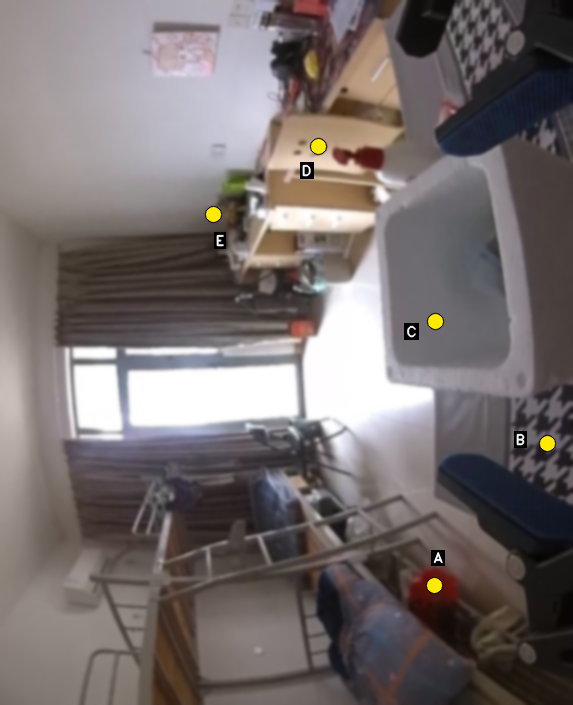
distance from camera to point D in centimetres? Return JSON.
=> {"result_cm": 113.1}
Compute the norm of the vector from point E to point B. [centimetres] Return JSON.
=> {"result_cm": 330.3}
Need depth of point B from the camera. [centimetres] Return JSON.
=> {"result_cm": 30.3}
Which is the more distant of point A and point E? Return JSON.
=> {"result": "point E"}
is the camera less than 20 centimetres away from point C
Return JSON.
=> {"result": false}
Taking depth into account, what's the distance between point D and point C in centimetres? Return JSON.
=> {"result_cm": 106.8}
